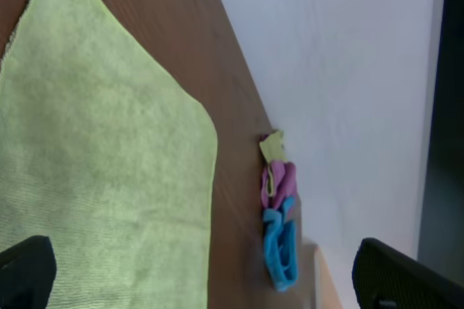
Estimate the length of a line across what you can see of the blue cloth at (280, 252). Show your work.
Actual span ≈ 17.6 cm
Opposite edges: (279, 210), (281, 291)
Apparent span = √((281 − 279)² + (291 − 210)²) = 81 px
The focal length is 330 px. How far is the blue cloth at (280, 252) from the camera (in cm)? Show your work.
Distance from the camera = focal length × actual span / apparent span = 330 × 17.6 / 81 = 71.7 cm
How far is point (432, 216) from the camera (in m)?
1.087
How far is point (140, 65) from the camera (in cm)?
33.5
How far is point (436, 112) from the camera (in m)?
0.788
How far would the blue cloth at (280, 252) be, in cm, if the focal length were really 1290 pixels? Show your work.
Distance from the camera = focal length × actual span / apparent span = 1290 × 17.6 / 81 = 280.3 cm
